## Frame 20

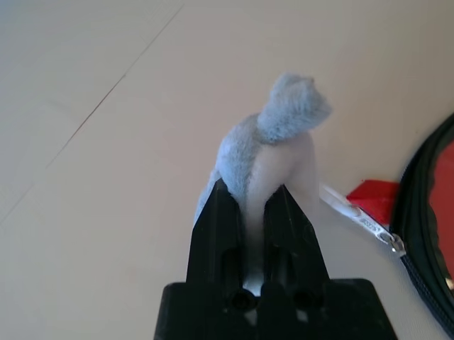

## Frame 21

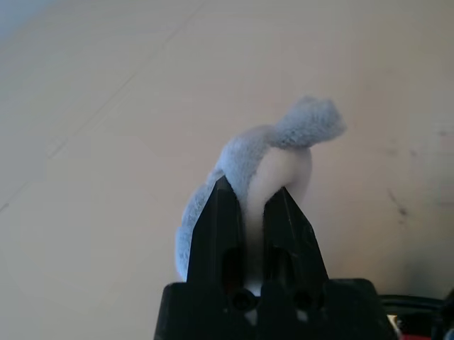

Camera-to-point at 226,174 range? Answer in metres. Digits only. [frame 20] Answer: 0.108
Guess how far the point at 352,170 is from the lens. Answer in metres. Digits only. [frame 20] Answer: 0.191
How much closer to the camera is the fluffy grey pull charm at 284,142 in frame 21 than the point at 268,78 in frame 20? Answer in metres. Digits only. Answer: 0.152
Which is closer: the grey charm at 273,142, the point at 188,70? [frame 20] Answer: grey charm at 273,142
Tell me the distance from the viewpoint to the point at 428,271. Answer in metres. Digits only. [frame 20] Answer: 0.147
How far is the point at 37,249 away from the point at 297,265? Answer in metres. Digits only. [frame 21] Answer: 0.261
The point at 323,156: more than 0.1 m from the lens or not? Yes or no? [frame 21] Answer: yes
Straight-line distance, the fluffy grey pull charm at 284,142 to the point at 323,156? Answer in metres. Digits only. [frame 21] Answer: 0.133
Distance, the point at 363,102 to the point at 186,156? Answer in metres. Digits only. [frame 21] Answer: 0.170
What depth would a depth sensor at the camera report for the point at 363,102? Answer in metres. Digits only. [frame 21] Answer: 0.253
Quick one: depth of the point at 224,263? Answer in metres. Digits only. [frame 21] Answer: 0.078
